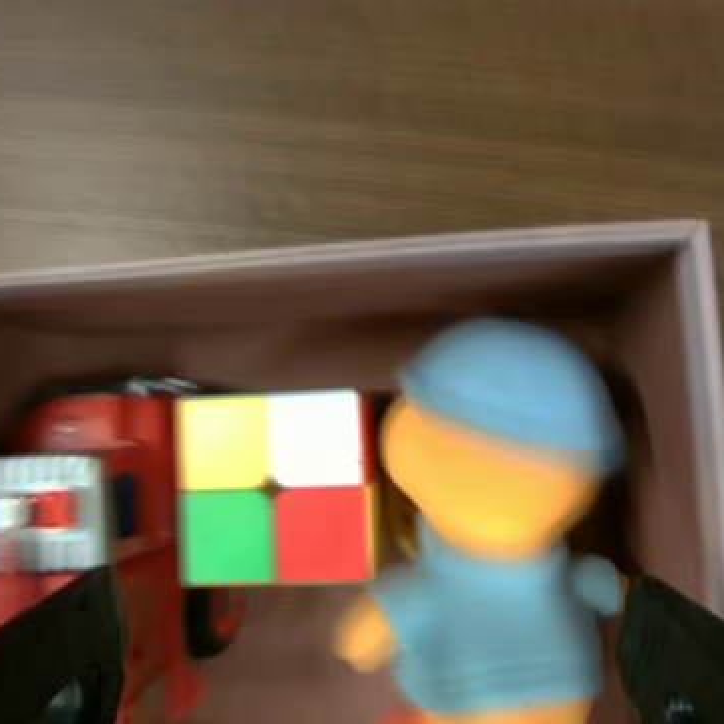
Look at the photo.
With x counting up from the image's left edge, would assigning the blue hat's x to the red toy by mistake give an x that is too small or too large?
too large

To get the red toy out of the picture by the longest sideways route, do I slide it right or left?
right

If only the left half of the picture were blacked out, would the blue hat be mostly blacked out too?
no

